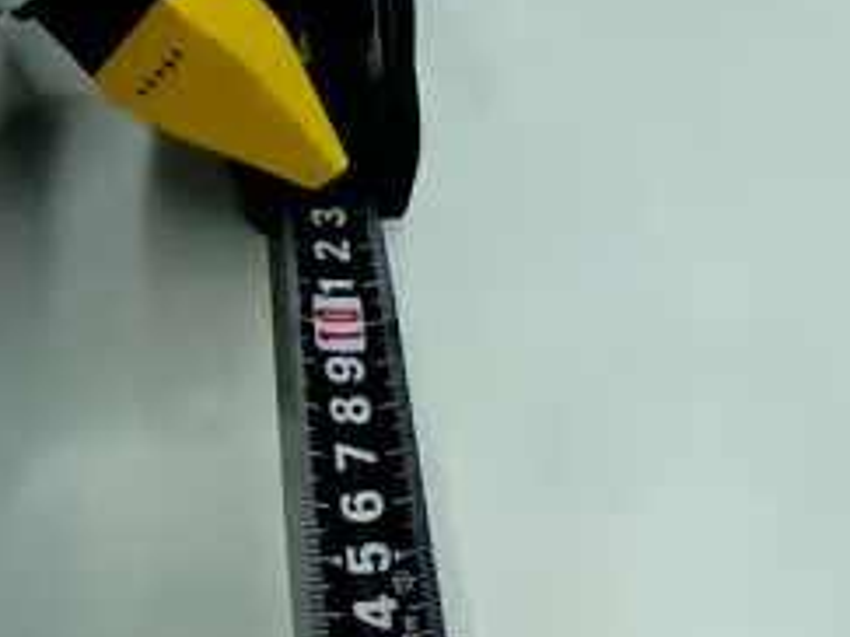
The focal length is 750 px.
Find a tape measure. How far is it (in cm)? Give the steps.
Pixel: (369, 610)
Edge pixels: (293, 531), (425, 518)
Span in pixels = sqrt((425 - 293)**2 + (531 - 518)**2) = 133 px
True span ~ 2.3 cm
Distance = focal length * true span / span in pixels = 750 * 2.3 / 133 = 13.0 cm
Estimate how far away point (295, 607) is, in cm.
13.8
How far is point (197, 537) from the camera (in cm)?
14.5
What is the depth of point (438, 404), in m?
0.15
